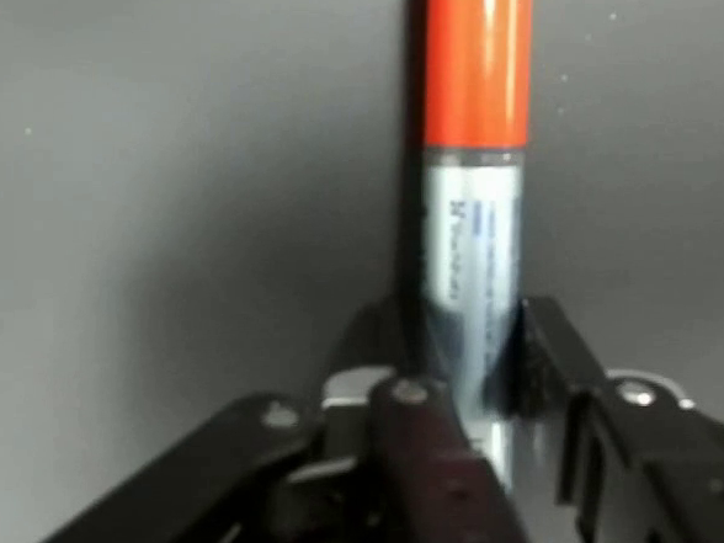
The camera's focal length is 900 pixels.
Work out how far the slim red-and-silver plastic marker at <475, 221> is from the camera's viewpoint. (in cm) Format: JSON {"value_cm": 15.9}
Could you estimate how far point <203, 131> is from the camera (cm)? Format: JSON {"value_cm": 16.7}
Estimate how far from the lens point <570, 329> is. (in cm) Format: JSON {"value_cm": 15.6}
